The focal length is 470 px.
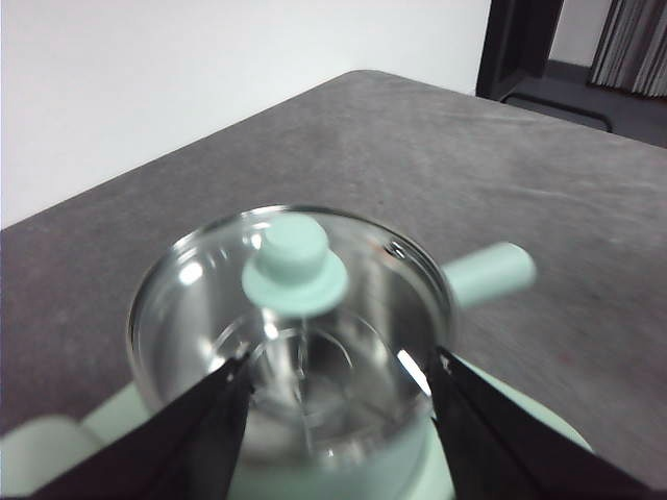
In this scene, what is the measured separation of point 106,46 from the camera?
0.526 meters

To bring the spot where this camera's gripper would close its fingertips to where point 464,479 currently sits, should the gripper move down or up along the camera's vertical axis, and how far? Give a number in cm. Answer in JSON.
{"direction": "down", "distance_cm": 1.7}

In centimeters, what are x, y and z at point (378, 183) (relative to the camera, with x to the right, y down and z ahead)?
(4.8, -8.5, 60.2)

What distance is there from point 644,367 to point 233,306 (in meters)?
0.335

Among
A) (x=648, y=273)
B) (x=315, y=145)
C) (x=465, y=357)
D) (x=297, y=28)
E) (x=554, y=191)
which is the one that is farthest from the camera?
(x=297, y=28)

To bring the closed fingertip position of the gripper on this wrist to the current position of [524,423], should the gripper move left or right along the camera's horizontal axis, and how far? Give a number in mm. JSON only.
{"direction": "right", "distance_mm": 31}

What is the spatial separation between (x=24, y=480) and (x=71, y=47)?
1.457ft

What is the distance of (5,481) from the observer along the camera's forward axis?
0.723 ft

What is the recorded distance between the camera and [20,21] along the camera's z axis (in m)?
0.450

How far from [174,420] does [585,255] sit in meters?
0.502

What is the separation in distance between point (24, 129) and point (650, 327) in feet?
2.088

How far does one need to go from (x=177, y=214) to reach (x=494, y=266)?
0.375 meters

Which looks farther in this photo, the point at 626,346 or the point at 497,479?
the point at 626,346

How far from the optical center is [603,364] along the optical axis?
1.282ft

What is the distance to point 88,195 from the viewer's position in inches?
22.29

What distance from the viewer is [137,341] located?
0.221 meters

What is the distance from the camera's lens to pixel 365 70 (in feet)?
3.065

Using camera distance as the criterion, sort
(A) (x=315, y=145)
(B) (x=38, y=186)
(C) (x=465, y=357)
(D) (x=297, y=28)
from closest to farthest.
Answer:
(C) (x=465, y=357) → (B) (x=38, y=186) → (A) (x=315, y=145) → (D) (x=297, y=28)

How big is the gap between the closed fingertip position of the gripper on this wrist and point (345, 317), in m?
0.178

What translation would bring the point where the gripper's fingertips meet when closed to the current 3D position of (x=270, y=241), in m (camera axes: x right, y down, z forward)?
(-0.032, -0.034, 0.087)

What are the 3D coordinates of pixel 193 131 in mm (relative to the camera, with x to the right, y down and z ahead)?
(-208, -168, 669)

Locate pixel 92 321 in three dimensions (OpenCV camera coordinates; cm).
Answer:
(-21.7, 6.2, 41.4)

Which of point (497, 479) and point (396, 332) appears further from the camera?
point (396, 332)

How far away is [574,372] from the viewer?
0.385 metres

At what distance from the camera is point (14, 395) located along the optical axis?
355 millimetres

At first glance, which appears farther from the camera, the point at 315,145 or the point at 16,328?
the point at 315,145

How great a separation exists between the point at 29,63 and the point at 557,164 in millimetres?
633
